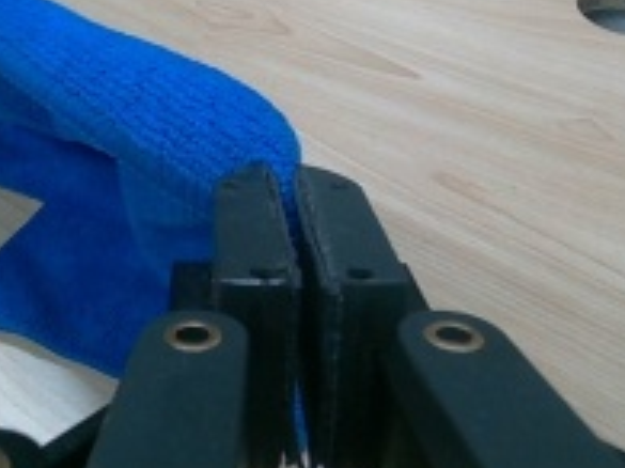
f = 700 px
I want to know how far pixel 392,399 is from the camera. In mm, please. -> Approximately 74 mm
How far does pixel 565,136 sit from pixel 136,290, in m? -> Approximately 0.186 m
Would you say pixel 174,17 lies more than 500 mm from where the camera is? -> No
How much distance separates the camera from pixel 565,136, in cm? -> Approximately 30.2 cm
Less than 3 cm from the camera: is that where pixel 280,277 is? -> No
